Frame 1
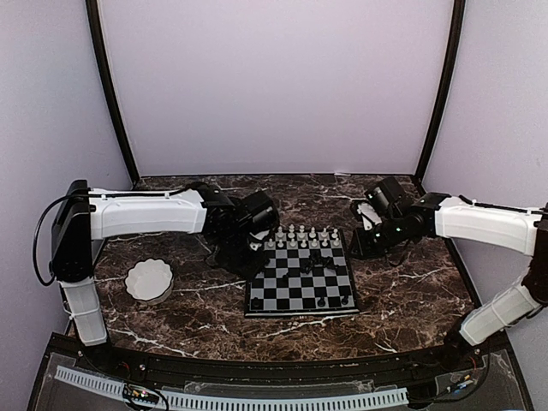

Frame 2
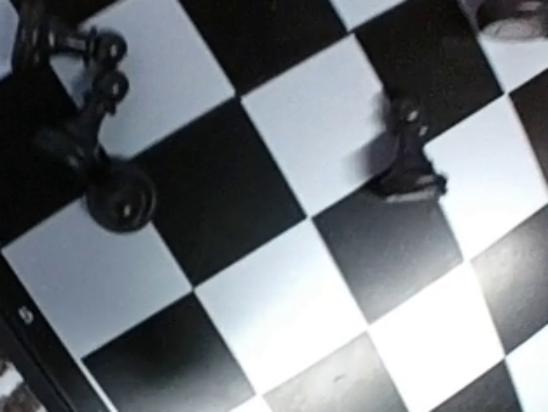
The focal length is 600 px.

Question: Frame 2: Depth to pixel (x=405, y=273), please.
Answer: ~14.7 centimetres

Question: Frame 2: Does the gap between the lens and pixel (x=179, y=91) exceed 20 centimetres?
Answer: No

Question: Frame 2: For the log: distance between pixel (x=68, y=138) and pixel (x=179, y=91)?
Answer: ~2.9 centimetres

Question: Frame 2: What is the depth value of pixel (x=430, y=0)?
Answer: ~14.2 centimetres

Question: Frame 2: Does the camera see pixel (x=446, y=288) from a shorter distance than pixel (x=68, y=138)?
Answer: No

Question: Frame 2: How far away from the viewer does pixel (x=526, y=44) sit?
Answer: ~15.0 centimetres

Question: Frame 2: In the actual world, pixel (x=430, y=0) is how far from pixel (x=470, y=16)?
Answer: ~1.2 centimetres

